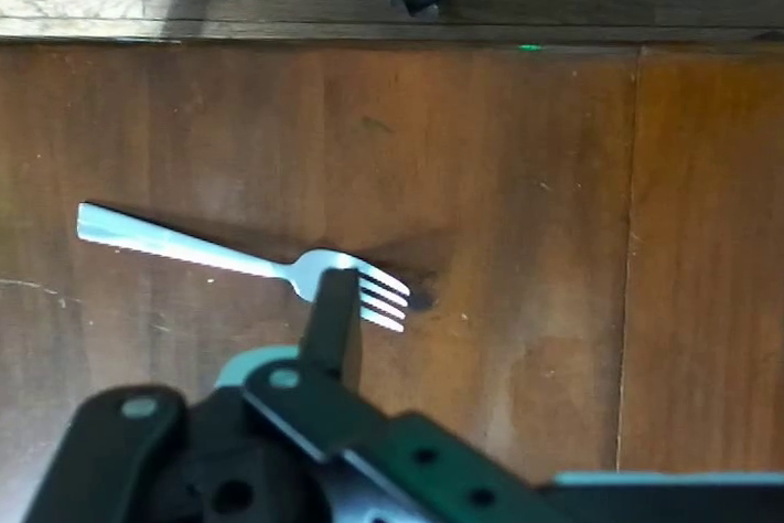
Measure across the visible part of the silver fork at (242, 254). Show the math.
True span ≈ 18.2 cm
Opposite edges: (78, 207), (407, 303)
Span in pixels = sqrt((407 - 78)^2 + (303 - 207)^2) = 343 px
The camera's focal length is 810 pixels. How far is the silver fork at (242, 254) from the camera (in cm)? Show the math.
Depth = focal length * true span / span in pixels = 810 * 18.2 / 343 = 43.0 cm
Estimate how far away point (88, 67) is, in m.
0.410
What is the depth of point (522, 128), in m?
0.361
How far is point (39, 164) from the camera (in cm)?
42.6
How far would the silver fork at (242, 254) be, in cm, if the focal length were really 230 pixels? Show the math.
Depth = focal length * true span / span in pixels = 230 * 18.2 / 343 = 12.2 cm
